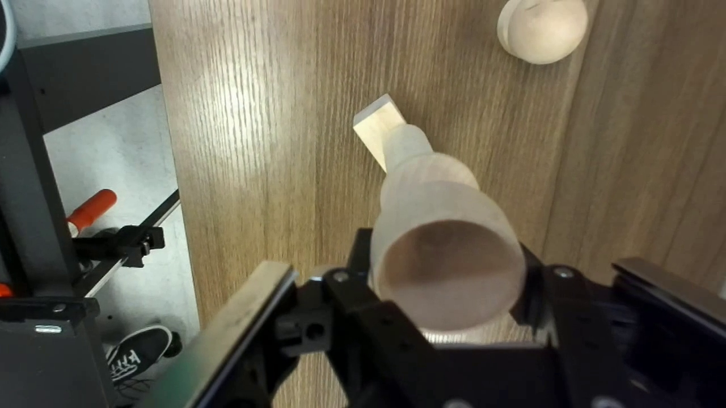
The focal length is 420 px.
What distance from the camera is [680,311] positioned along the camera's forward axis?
103 mm

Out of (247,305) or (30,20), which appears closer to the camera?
(247,305)

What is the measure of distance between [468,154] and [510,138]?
33 mm

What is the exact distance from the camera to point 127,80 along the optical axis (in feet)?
1.75

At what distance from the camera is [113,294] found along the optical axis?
4.026 feet

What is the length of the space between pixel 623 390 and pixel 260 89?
27.4 cm

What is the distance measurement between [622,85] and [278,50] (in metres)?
0.24

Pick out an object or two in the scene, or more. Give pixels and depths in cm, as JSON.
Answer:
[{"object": "large rectangular brown wood-grain worktop", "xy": [244, 170], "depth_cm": 31.8}]

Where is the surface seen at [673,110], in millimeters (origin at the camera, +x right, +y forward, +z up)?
(222, 299, 69)

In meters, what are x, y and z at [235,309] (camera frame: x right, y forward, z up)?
(-0.032, 0.104, -0.026)

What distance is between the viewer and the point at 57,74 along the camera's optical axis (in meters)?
0.41

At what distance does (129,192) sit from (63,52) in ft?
2.39

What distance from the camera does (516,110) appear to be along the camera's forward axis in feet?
0.98

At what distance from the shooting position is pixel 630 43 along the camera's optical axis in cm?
27.9

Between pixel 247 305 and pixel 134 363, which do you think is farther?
pixel 134 363

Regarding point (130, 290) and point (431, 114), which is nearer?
point (431, 114)

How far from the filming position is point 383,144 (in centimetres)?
27.8

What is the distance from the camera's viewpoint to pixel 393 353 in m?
0.08
